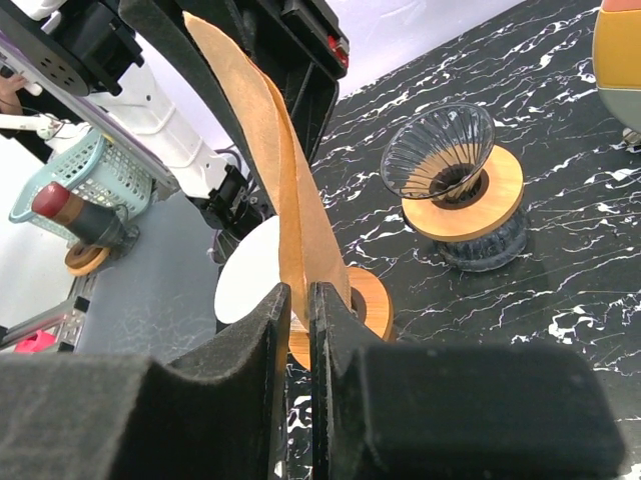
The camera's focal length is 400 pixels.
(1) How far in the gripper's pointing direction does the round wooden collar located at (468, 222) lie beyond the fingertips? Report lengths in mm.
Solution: 169 millimeters
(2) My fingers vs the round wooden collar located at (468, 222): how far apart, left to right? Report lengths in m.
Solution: right 0.151 meters
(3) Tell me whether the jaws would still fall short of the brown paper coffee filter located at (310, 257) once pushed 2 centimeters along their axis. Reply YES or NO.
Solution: NO
